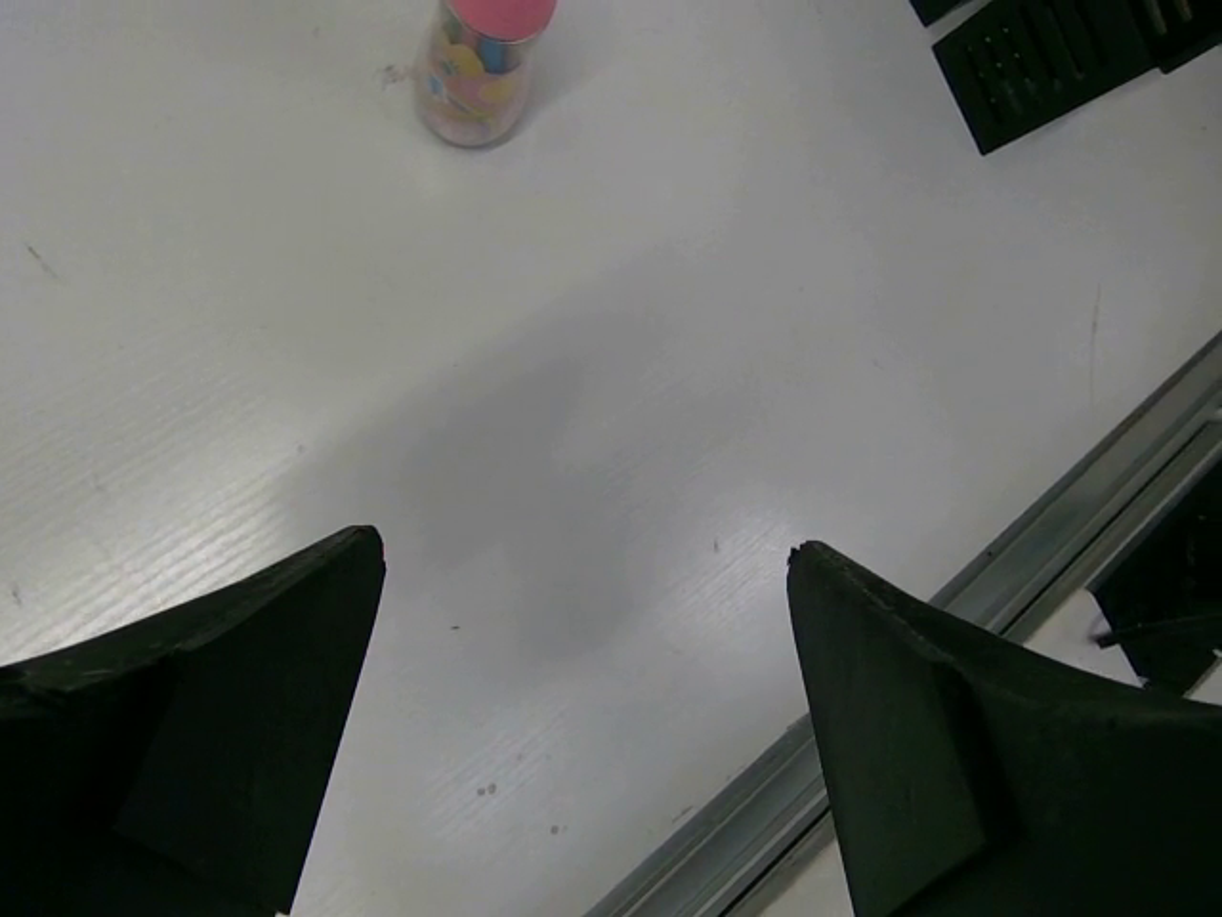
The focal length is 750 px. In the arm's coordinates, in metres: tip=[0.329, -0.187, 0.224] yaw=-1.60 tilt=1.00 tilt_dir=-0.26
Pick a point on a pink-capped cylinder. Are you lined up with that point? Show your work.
Pink-capped cylinder: pixel (472, 67)
Going straight down, the gripper lands at: (446, 533)
Error right in the image ≈ -0.005 m, ignoring height (the point only appears right of the landing spot because of the viewpoint)
Error up in the image ≈ 0.183 m
Image right, in the arm's axes = (cos(yaw), sin(yaw)) = (cos(-1.60), sin(-1.60)) = (-0.029, -1.000)
Image up, in the arm's axes = (-sin(yaw), cos(yaw)) = (1.000, -0.029)
Move = error right × image right + error up × image up = -0.005 × (-0.029, -1.000) + 0.183 × (1.000, -0.029) = (0.183, 0.000) m
Goal = tip + move = (0.329, -0.187) + (0.183, 0.000) = (0.512, -0.187) m
Length of the move = √(0.183² + 0.000²) = 0.183 m
Lined up (within 0.02 m)? 0.183 ≥ 0.02, so no
